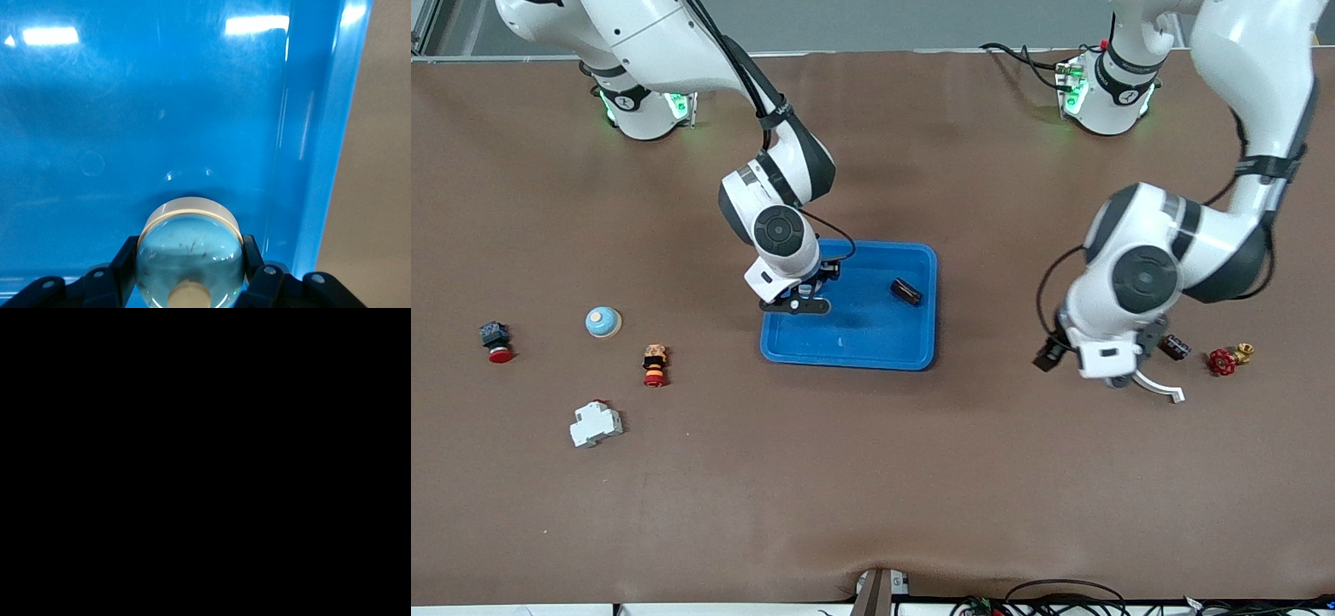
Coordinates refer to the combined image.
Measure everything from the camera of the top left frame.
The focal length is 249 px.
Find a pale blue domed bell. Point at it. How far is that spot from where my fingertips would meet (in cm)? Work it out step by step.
Where the fingertips would meet: at (190, 245), depth: about 16.4 cm
Pale blue domed bell: at (190, 257), depth: about 11.8 cm
Forward = object depth - fingertip depth = 11.8 - 16.4 = -4.6 cm
Right of the fingertips: about 0.3 cm
Down from the fingertips: about -1.1 cm
Straight-line distance = sqrt(forward^2 + right^2 + down^2) = sqrt((-4.6)^2 + 0.3^2 + (-1.1)^2) = 4.7 cm
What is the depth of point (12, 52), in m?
0.130
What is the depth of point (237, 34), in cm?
13.1
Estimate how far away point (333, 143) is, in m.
0.124
